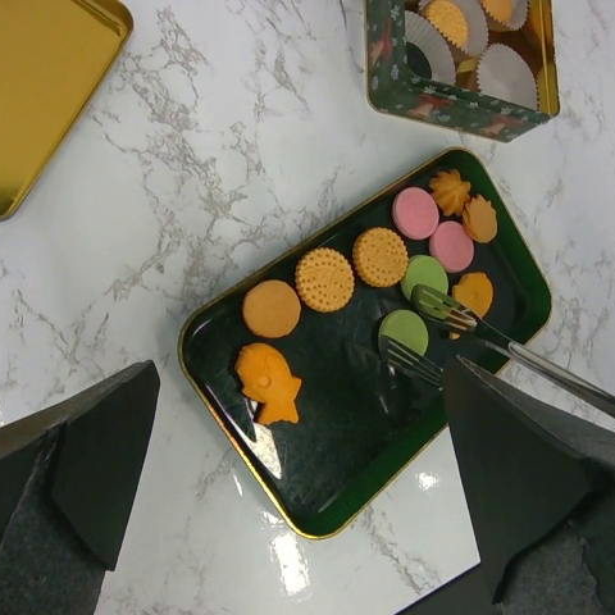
from the fingertips to the orange cookie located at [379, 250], what's the x, y, z offset in cm? axes are x forward, y left, z up.
(24.6, -6.2, 6.5)
